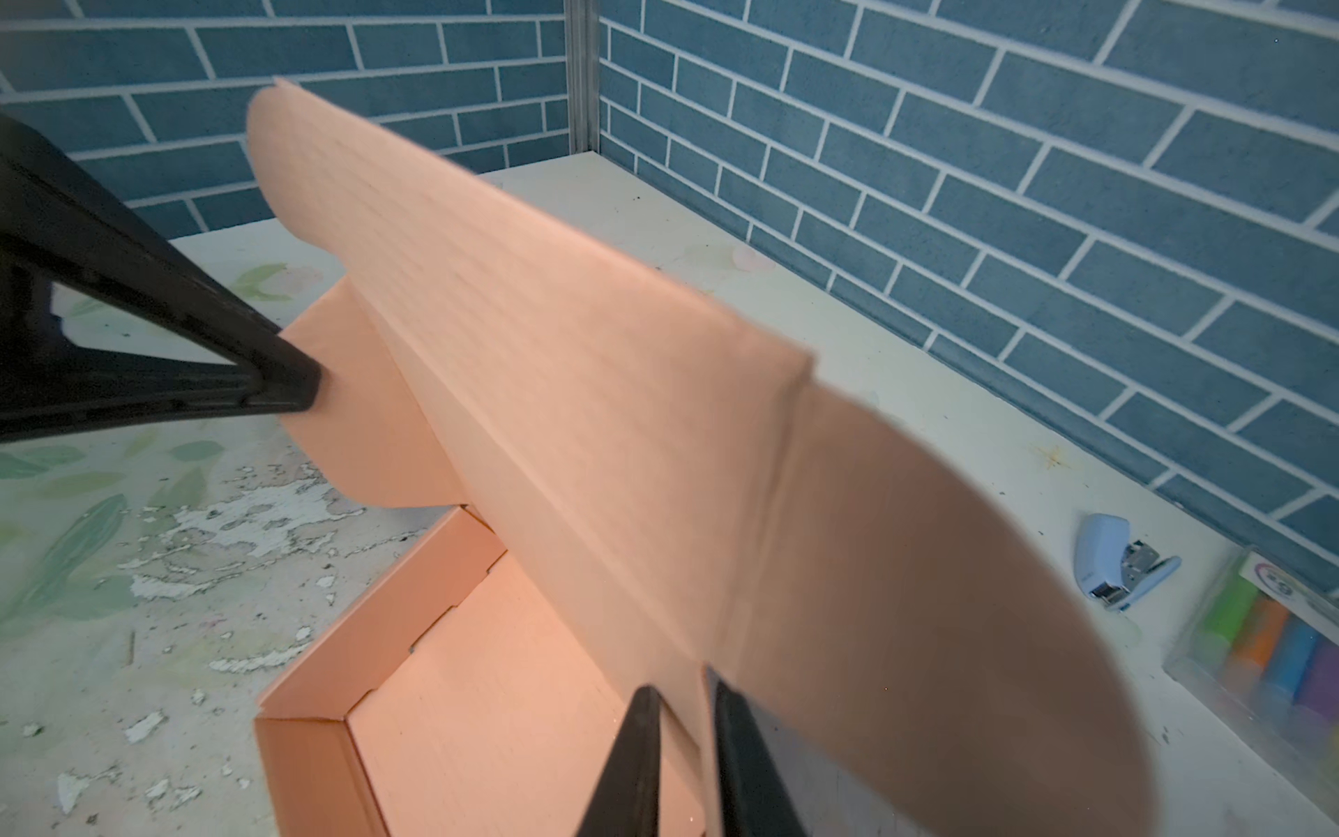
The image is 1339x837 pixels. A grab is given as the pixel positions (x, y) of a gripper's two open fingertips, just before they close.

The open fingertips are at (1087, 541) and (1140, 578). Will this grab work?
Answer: No

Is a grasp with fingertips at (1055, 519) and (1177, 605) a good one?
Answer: Yes

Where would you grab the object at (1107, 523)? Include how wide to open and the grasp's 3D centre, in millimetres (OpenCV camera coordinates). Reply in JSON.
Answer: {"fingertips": [[1059, 524], [1150, 614]], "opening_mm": 68, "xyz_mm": [286, 81, 320]}

